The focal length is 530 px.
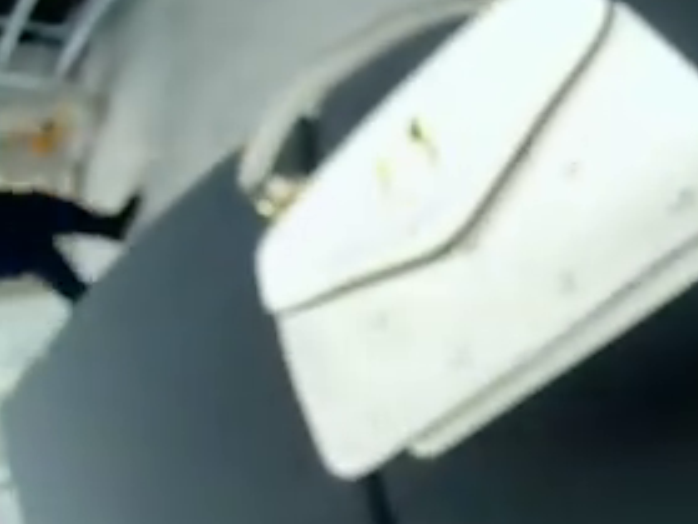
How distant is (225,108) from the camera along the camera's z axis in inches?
69.17

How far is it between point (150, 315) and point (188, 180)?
4.939ft

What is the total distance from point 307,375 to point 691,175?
0.537ft

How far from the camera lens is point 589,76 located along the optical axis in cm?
15.7

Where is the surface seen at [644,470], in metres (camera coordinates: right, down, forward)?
(0.117, 0.082, 0.177)

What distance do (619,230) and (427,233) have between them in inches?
2.59

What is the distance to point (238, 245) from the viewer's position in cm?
36.4

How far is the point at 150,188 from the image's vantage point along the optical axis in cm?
206.8

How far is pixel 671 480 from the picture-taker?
168 mm

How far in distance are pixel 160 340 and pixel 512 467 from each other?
32.4 cm

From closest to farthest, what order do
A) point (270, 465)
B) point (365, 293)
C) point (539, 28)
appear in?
point (539, 28) < point (365, 293) < point (270, 465)

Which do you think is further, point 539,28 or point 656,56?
point 539,28

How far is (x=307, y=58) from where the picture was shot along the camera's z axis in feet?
4.921

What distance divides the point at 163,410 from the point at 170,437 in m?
0.024

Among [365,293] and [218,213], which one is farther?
[218,213]

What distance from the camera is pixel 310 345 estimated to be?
222 mm

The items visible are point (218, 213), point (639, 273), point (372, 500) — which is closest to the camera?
point (639, 273)

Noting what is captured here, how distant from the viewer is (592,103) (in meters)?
0.155

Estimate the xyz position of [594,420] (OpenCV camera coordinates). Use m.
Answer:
(0.100, 0.064, 0.194)

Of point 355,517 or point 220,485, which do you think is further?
point 220,485

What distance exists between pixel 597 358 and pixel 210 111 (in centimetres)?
183.3

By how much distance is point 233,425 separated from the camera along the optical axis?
0.358 metres

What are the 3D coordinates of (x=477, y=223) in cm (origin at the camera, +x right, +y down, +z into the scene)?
(4.2, -1.3, 17.5)
